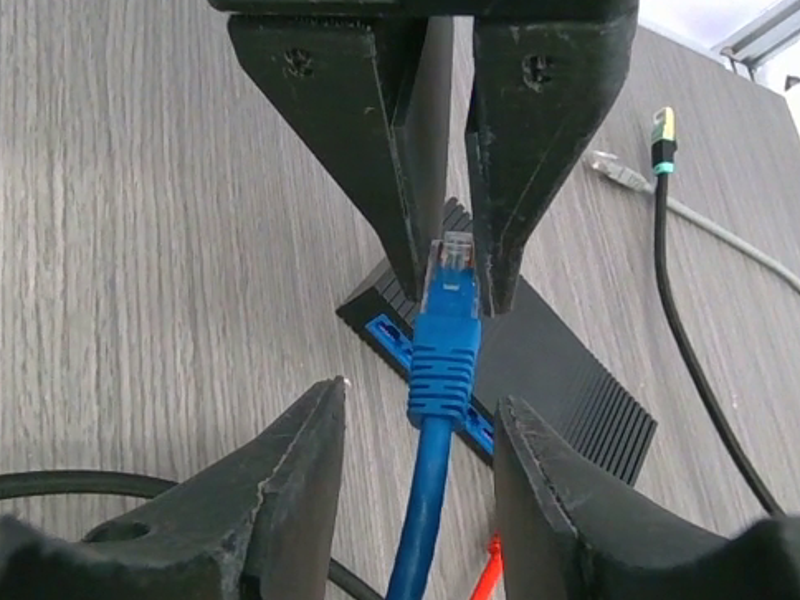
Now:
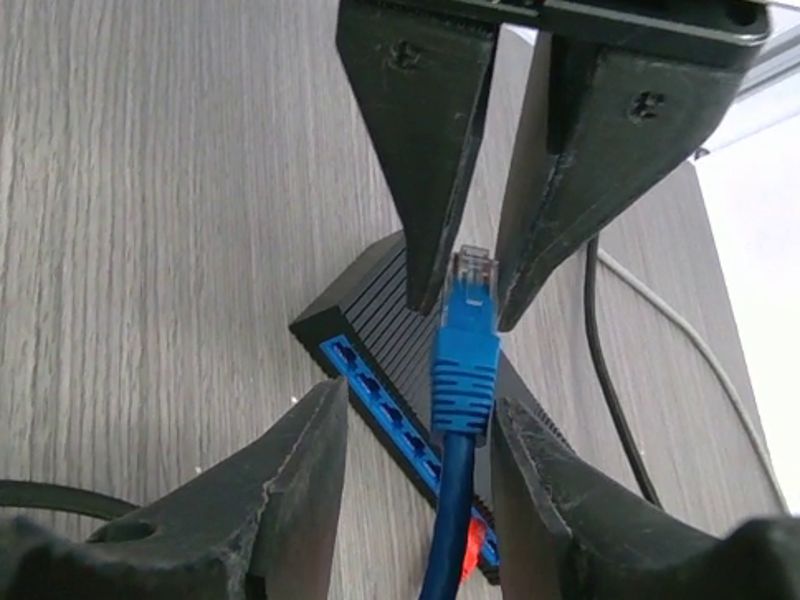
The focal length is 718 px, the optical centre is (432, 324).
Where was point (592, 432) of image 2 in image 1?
[672, 388]
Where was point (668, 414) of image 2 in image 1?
[764, 363]
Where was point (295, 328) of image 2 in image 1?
[341, 311]
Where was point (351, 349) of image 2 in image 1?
[394, 327]
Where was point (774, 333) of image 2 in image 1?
out of view
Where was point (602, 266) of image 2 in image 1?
[676, 217]
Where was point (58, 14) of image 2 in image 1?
[94, 49]
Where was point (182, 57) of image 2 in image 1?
[213, 69]
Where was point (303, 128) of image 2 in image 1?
hidden
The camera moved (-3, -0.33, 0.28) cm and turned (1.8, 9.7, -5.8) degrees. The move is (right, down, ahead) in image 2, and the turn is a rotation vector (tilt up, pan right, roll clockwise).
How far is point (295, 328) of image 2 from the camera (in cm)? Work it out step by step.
In image 1: (341, 311)
Lens distortion: small
With the camera's turn undone = (341, 311) rotated by (-1.8, -9.7, 5.8) degrees = (215, 318)
Shift in x = 215 - 295 = -80 px
Pixels from centre = 215 - 432 = -217 px
Depth = (focal length * move right - pixels from centre * move ahead) / shift = (718 * (-3) - (-217) * 0.28) / (-80) = (-2154 - (-60.76)) / (-80) = -2093.24 / (-80) = 26.2 cm
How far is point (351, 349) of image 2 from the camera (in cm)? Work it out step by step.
In image 1: (394, 327)
Lens distortion: small
With the camera's turn undone = (394, 327) rotated by (-1.8, -9.7, 5.8) degrees = (269, 340)
Shift in x = 269 - 351 = -82 px
Pixels from centre = 269 - 432 = -163 px
Depth = (focal length * move right - pixels from centre * move ahead) / shift = (718 * (-3) - (-163) * 0.28) / (-82) = (-2154 - (-45.64)) / (-82) = -2108.36 / (-82) = 25.7 cm
